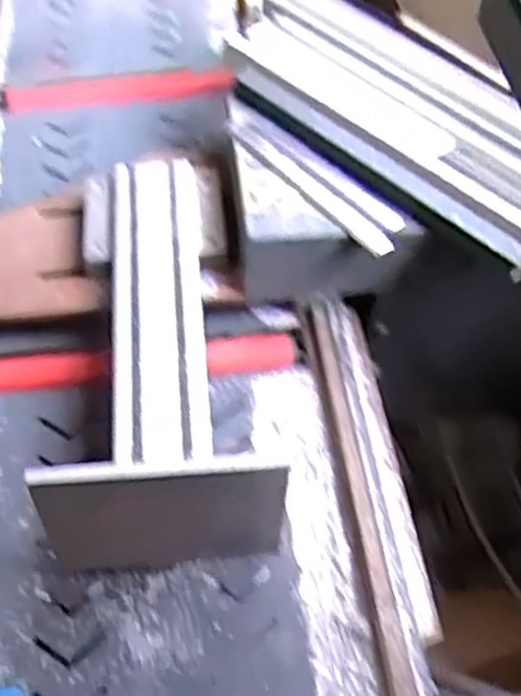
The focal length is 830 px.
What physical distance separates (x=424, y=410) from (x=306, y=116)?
1.313ft

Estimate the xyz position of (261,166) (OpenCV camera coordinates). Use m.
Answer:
(-0.001, -0.178, 0.839)

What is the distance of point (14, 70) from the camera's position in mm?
1163

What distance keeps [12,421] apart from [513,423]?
2.954 feet

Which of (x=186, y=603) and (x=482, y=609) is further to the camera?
(x=482, y=609)

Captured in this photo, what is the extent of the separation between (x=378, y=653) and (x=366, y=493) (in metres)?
0.132

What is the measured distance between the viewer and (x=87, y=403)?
2.568 ft

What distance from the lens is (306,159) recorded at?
839 mm

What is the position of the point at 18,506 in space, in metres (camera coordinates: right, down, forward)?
(-0.218, 0.143, 0.718)

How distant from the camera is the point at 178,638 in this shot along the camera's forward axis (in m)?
0.647

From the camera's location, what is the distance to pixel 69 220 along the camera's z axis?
879mm

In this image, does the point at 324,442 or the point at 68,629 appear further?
the point at 324,442

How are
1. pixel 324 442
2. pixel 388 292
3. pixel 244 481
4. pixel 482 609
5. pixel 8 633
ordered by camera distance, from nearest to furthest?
1. pixel 244 481
2. pixel 8 633
3. pixel 324 442
4. pixel 388 292
5. pixel 482 609

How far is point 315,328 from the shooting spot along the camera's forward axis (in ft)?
2.764

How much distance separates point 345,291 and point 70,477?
15.29 inches

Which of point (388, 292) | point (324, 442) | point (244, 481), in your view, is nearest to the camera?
point (244, 481)

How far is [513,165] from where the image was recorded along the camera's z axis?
793mm

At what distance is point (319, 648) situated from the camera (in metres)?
0.650

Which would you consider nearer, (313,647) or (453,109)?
(313,647)

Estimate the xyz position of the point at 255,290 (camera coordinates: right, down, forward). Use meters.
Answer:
(-0.007, -0.055, 0.816)

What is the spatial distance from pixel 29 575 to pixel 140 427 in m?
0.163

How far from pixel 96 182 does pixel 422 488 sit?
0.786m

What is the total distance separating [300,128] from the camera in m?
0.842
